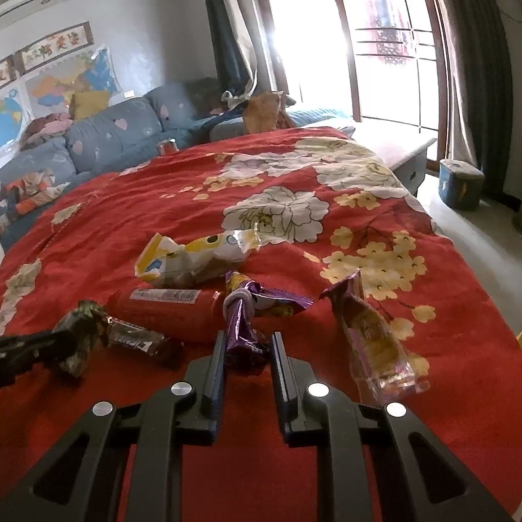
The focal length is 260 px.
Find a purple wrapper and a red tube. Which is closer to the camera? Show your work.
Purple wrapper: pixel (241, 320), depth ~ 11.8 cm
Red tube: pixel (167, 305), depth ~ 15.2 cm
Depths: 11.8 < 15.2
Answer: purple wrapper
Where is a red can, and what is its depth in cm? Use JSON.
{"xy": [167, 147], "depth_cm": 73.3}
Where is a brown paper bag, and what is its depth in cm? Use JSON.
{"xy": [266, 112], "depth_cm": 80.7}
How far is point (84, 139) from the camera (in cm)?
177.2
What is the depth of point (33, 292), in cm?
26.1
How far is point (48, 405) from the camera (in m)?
0.133
